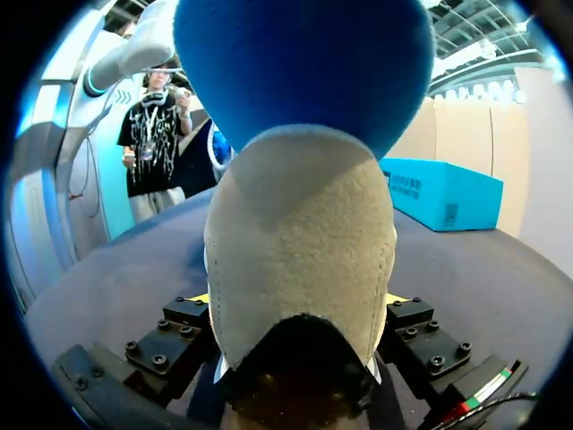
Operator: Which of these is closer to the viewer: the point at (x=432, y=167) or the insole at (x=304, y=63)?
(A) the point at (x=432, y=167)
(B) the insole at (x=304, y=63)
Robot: B
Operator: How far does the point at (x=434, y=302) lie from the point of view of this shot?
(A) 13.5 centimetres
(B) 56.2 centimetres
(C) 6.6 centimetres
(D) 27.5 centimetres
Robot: A
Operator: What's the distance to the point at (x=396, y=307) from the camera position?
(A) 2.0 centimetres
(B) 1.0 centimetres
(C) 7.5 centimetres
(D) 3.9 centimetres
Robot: C
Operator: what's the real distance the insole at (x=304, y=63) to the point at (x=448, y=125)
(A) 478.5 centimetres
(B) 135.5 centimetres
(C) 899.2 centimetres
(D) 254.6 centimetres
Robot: D
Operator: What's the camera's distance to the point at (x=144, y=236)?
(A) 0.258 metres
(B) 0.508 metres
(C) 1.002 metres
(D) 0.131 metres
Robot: A
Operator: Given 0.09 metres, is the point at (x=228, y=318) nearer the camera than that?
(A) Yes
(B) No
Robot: A
